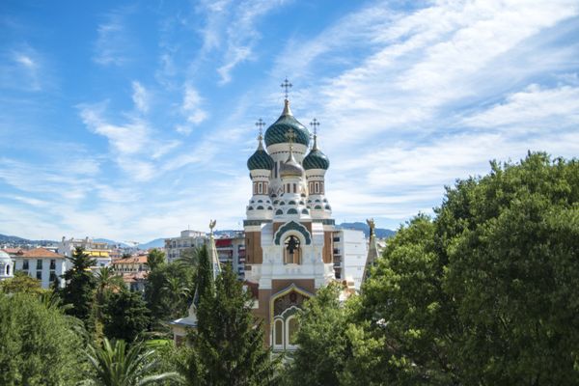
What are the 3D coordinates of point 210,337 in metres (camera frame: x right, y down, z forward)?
(-2.42, 4.45, 14.97)

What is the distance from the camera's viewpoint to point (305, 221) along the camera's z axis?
34.4 metres

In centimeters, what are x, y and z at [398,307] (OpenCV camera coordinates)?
(340, 359, 1523)

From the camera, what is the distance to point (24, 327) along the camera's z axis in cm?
1820

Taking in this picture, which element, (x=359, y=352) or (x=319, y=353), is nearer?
(x=359, y=352)

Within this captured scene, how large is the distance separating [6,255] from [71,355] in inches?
2479

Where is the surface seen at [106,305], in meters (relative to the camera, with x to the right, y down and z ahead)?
(-15.39, 9.46, 40.88)

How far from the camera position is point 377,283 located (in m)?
16.3

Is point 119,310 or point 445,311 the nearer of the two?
point 445,311

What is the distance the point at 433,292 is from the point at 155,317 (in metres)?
43.0

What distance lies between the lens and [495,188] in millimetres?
13727

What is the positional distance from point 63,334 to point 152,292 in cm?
3753

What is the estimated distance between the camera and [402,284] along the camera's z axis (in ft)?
48.9

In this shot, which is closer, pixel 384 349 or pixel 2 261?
pixel 384 349

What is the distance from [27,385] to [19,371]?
0.60 meters

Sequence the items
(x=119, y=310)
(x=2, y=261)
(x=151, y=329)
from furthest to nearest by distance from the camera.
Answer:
1. (x=2, y=261)
2. (x=151, y=329)
3. (x=119, y=310)

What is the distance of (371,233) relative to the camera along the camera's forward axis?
32625 mm

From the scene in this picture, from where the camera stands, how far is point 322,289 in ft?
68.4

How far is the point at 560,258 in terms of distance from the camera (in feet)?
34.0

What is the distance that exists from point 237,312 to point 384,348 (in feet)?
15.4

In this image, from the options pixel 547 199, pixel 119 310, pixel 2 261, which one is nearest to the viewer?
pixel 547 199

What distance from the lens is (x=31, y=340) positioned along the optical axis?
59.8ft

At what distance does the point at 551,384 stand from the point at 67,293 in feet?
134
